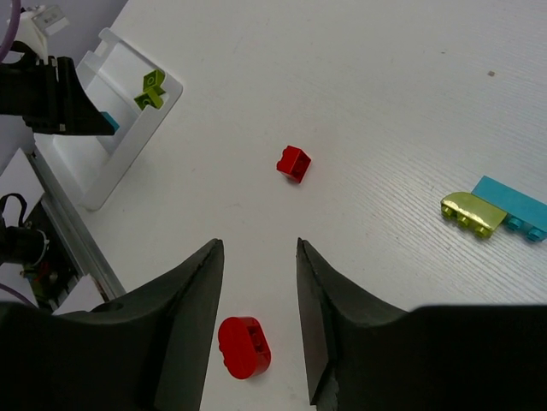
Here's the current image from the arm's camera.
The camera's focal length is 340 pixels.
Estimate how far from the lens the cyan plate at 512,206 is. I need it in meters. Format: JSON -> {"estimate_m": 0.268}
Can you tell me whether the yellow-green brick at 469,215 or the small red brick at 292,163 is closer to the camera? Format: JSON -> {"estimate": "yellow-green brick"}
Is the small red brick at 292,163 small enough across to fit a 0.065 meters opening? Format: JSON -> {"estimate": true}
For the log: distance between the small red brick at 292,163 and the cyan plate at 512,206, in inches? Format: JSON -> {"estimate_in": 8.2}
